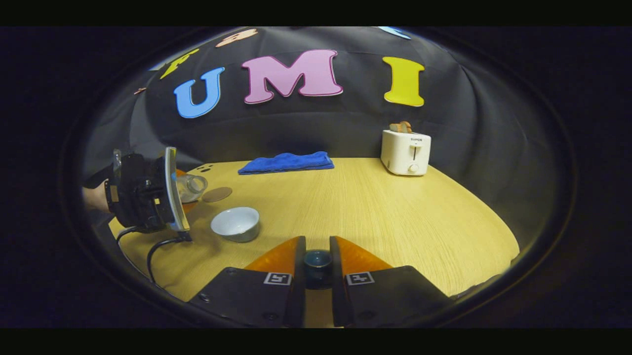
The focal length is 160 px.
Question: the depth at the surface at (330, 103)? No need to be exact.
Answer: Roughly 52 cm.

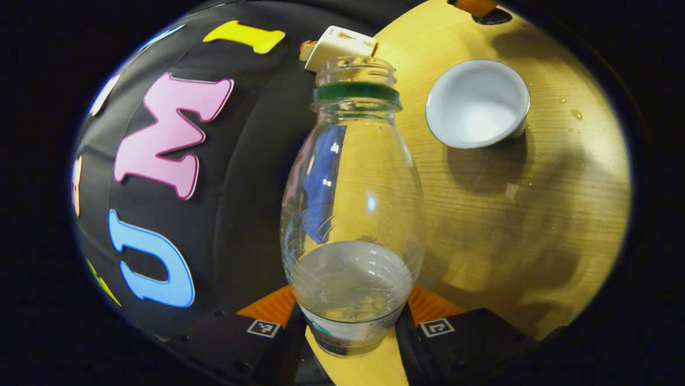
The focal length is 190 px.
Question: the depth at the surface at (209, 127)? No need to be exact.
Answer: Roughly 34 cm.

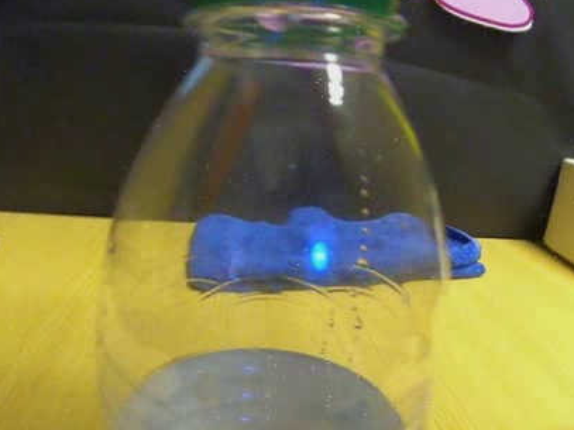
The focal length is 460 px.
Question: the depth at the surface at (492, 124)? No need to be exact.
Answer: Roughly 53 cm.

